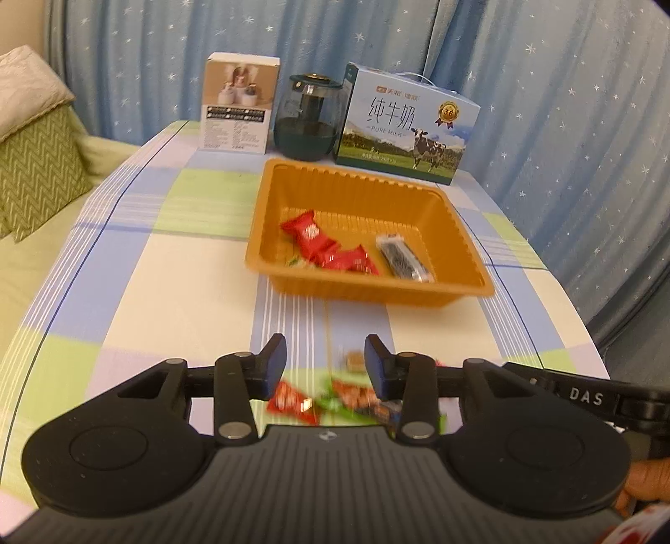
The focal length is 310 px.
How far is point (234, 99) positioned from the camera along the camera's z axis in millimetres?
503

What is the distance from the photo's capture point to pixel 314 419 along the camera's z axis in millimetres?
237

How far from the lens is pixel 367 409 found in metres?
0.239

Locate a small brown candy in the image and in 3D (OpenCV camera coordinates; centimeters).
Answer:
[354,360], at (2.7, 9.1, 28.8)

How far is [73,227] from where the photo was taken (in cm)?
33.3

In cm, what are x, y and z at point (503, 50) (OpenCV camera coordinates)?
(47.1, -57.0, 58.2)

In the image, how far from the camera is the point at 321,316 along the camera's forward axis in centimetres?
33.2

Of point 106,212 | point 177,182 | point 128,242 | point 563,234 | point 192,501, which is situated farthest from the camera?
point 563,234

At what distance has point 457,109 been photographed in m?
0.550

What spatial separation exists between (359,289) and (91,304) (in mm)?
294

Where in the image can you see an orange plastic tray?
[356,184]

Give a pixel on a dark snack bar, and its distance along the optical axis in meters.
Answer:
(404, 259), 0.394 meters

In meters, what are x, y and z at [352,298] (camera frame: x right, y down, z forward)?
(0.029, 0.038, 0.348)

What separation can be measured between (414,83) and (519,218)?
622 mm

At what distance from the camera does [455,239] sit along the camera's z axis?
40.0 cm

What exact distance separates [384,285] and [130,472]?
0.272m

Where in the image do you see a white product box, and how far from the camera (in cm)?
(238, 104), 51.0 cm

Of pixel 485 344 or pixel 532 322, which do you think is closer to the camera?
pixel 485 344

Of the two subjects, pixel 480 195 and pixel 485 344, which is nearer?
pixel 485 344

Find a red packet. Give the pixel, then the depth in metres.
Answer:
[292,399], 0.239 metres

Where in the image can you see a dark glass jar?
[309,119]

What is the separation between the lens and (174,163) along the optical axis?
19.55 inches

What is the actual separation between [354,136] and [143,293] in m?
0.478
